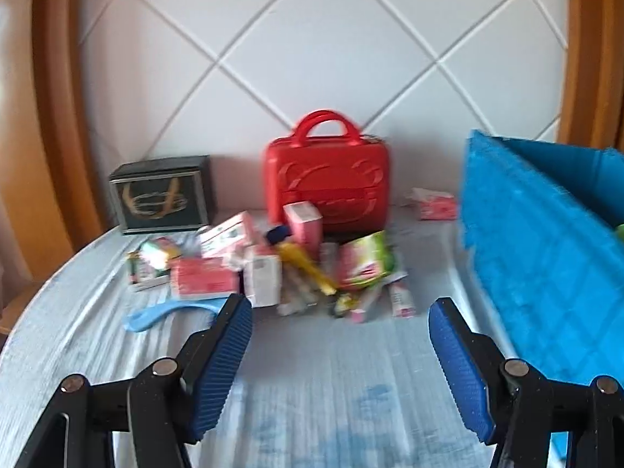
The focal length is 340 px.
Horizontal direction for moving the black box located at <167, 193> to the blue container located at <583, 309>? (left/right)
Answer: right
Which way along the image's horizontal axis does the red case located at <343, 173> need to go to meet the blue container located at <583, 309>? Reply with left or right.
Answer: right
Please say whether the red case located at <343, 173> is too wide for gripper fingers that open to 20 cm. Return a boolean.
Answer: true
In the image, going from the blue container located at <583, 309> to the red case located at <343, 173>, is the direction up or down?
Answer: up
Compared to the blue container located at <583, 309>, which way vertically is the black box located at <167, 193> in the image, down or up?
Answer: up
